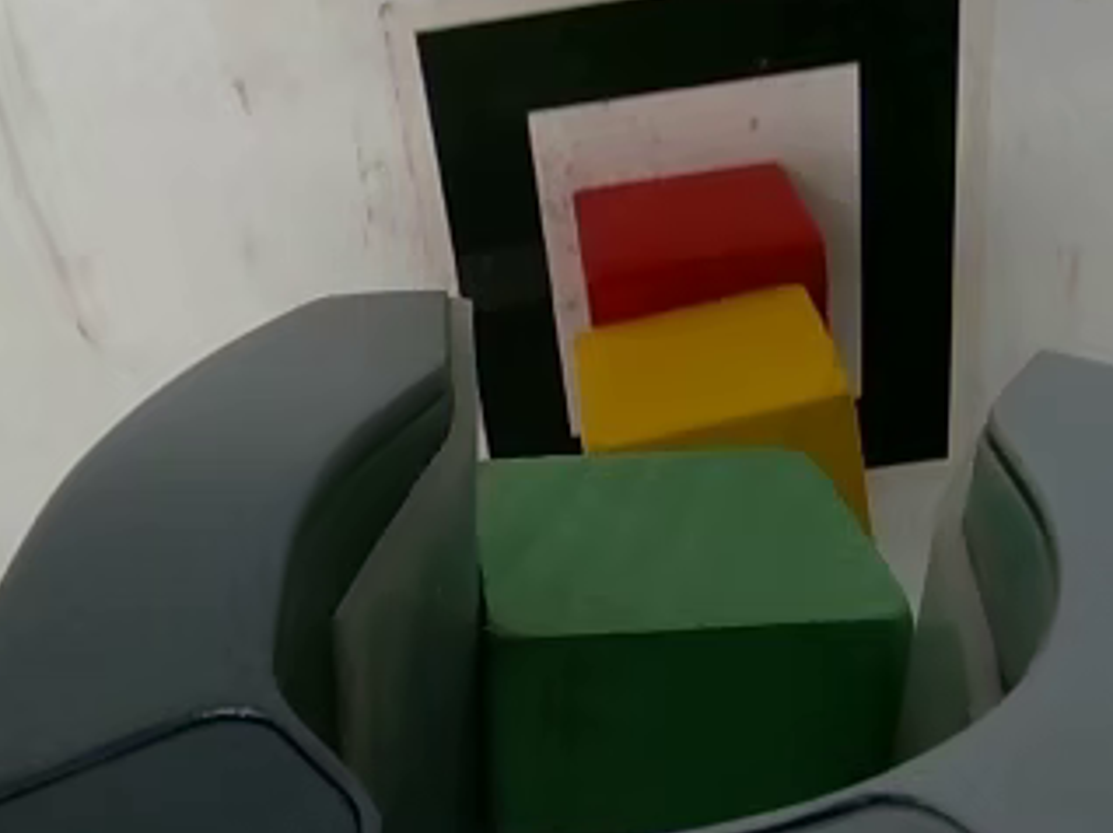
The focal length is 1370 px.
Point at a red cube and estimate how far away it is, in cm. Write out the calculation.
Pixel: (670, 243)
Edge pixels: (583, 246), (821, 242)
Size in the image = sqrt((821 - 583)^2 + (246 - 242)^2) = 238 px
Actual size ≈ 4.1 cm
Distance from the camera = focal length * actual size / size in the image = 1370 * 4.1 / 238 = 23.6 cm
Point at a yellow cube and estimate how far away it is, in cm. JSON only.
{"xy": [740, 372], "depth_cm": 21.5}
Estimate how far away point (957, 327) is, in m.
0.275
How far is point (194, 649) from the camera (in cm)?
8.1
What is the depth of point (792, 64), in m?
0.248
